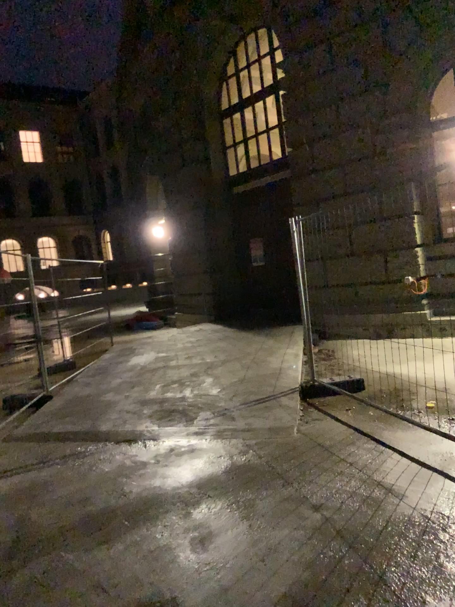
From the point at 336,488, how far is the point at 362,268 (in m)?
1.90

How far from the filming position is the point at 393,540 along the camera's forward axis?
249 centimetres

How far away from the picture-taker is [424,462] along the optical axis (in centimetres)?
339

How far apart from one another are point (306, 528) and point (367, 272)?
224cm

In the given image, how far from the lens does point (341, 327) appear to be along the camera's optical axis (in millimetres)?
4781

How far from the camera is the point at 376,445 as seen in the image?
3775 millimetres

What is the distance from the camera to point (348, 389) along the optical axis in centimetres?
458

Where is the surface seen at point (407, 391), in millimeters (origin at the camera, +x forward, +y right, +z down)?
(3896, 1396, 727)

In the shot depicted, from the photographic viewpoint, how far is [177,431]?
4.58m

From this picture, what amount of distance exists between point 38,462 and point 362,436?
2.66m

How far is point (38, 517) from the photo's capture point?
318 centimetres

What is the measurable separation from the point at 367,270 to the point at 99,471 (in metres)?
2.67

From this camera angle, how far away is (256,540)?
8.59 ft

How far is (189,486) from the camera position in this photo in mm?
3379

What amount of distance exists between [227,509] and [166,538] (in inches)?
16.5

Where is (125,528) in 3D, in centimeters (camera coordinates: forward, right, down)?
(289, -58, 133)

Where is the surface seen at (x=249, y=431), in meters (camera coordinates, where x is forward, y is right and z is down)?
(4.40, 0.19, 1.17)
